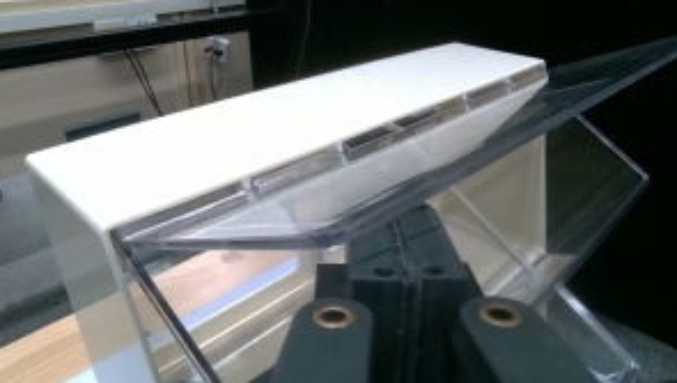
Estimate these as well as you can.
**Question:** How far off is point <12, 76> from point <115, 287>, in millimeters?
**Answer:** around 1379 millimeters

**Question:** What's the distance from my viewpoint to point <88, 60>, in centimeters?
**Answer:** around 136.8 centimeters

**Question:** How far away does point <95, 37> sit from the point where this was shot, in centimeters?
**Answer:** around 101.1 centimeters

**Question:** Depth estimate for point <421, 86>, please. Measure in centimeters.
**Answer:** around 25.5 centimeters

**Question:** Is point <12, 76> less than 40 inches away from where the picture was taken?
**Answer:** no

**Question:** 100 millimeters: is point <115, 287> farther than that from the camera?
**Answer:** yes

